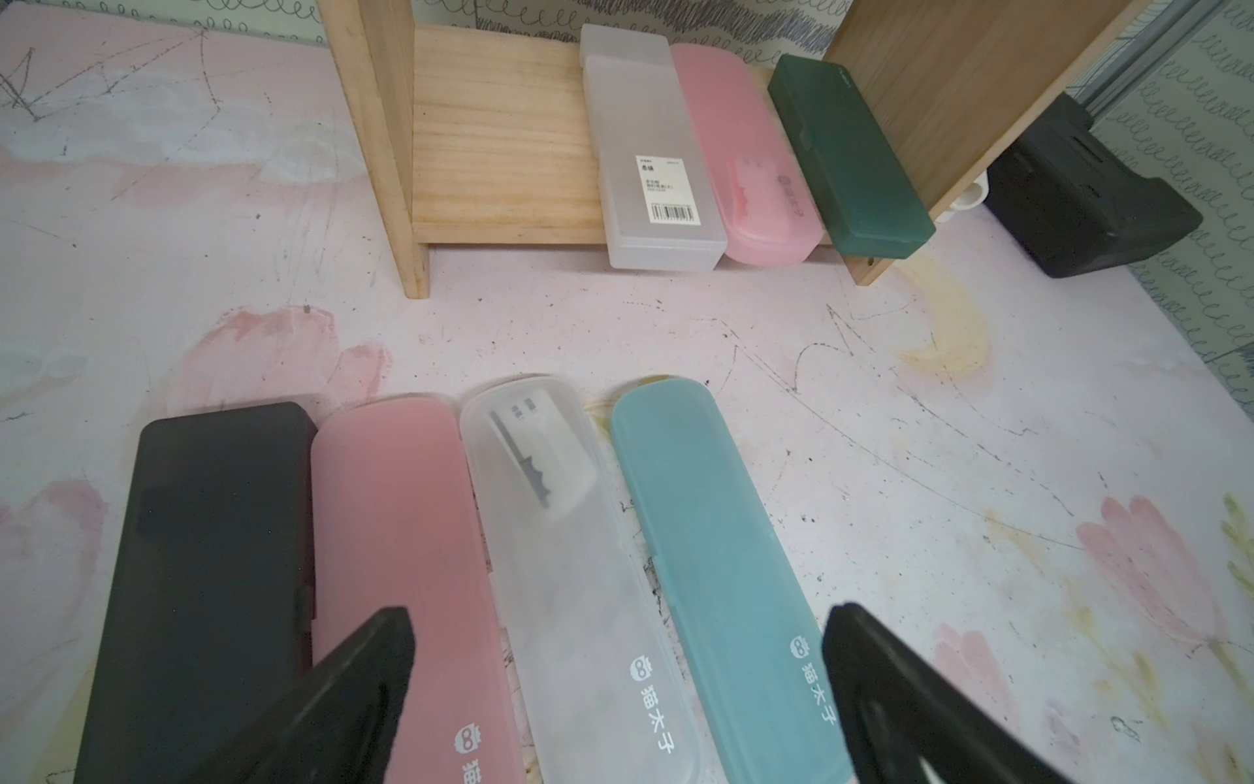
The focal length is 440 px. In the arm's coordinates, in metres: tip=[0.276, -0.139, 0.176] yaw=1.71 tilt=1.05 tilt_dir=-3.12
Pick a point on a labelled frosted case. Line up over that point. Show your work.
Labelled frosted case: pixel (594, 657)
Going straight down, the gripper lands at: (562, 659)
Gap right in the picture: about 0.016 m
Gap up in the picture: about 0.001 m
Picture right, in the arm's axes = (cos(yaw), sin(yaw)) = (cos(1.71), sin(1.71)) = (-0.139, 0.990)
Picture up, in the arm's axes = (-sin(yaw), cos(yaw)) = (-0.990, -0.139)
Move = gap right * picture right + gap up * picture up = 0.016 * (-0.139, 0.990) + 0.001 * (-0.990, -0.139) = (-0.003, 0.016) m
Goal = tip + move = (0.276, -0.139) + (-0.003, 0.016) = (0.273, -0.123) m
Length of the move = sqrt((-0.003)^2 + 0.016^2) = 0.016 m
Lined up to begin with (within 0.02 m)? 0.016 < 0.02, so yes
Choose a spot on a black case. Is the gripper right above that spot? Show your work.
Black case: pixel (206, 651)
Going straight down, the gripper lands at: (562, 659)
Gap right in the picture: about -0.149 m
Gap up in the picture: about 0.001 m
Picture right, in the arm's axes = (cos(yaw), sin(yaw)) = (cos(1.71), sin(1.71)) = (-0.139, 0.990)
Picture up, in the arm's axes = (-sin(yaw), cos(yaw)) = (-0.990, -0.139)
Move = gap right * picture right + gap up * picture up = -0.149 * (-0.139, 0.990) + 0.001 * (-0.990, -0.139) = (0.020, -0.148) m
Goal = tip + move = (0.276, -0.139) + (0.020, -0.148) = (0.296, -0.287) m
Length of the move = sqrt(0.020^2 + (-0.148)^2) = 0.149 m
Lined up (within 0.02 m)? 0.149 >= 0.02, so no
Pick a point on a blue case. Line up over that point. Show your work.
Blue case: pixel (746, 627)
Going straight down, the gripper lands at: (562, 659)
Gap right in the picture: about 0.102 m
Gap up in the picture: about 0.014 m
Picture right, in the arm's axes = (cos(yaw), sin(yaw)) = (cos(1.71), sin(1.71)) = (-0.139, 0.990)
Picture up, in the arm's axes = (-sin(yaw), cos(yaw)) = (-0.990, -0.139)
Move = gap right * picture right + gap up * picture up = 0.102 * (-0.139, 0.990) + 0.014 * (-0.990, -0.139) = (-0.028, 0.099) m
Goal = tip + move = (0.276, -0.139) + (-0.028, 0.099) = (0.248, -0.040) m
Length of the move = sqrt((-0.028)^2 + 0.099^2) = 0.103 m
Lined up to begin with (within 0.02 m)? 0.103 >= 0.02, so no
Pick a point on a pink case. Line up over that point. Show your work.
Pink case: pixel (398, 540)
Going straight down, the gripper lands at: (562, 659)
Gap right in the picture: about -0.086 m
Gap up in the picture: about 0.047 m
Picture right, in the arm's axes = (cos(yaw), sin(yaw)) = (cos(1.71), sin(1.71)) = (-0.139, 0.990)
Picture up, in the arm's axes = (-sin(yaw), cos(yaw)) = (-0.990, -0.139)
Move = gap right * picture right + gap up * picture up = -0.086 * (-0.139, 0.990) + 0.047 * (-0.990, -0.139) = (-0.035, -0.092) m
Goal = tip + move = (0.276, -0.139) + (-0.035, -0.092) = (0.241, -0.231) m
Length of the move = sqrt((-0.035)^2 + (-0.092)^2) = 0.098 m
Lined up to begin with (within 0.02 m)? 0.098 >= 0.02, so no
